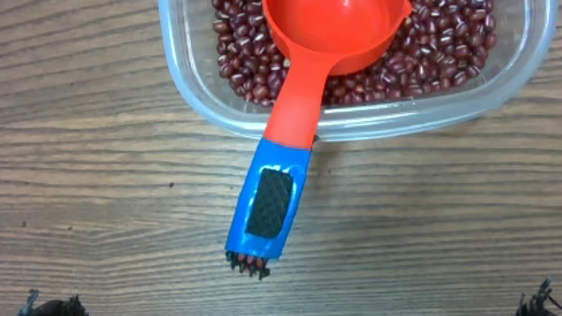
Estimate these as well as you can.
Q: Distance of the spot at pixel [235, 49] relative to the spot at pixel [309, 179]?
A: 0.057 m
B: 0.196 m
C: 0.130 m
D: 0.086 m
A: D: 0.086 m
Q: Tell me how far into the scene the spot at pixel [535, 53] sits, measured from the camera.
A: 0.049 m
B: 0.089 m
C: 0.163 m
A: C: 0.163 m
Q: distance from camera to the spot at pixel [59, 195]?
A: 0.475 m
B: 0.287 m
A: B: 0.287 m
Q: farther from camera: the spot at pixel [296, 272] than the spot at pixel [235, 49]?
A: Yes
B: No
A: A: Yes
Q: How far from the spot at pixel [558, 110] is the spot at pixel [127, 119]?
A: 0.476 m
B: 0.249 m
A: B: 0.249 m
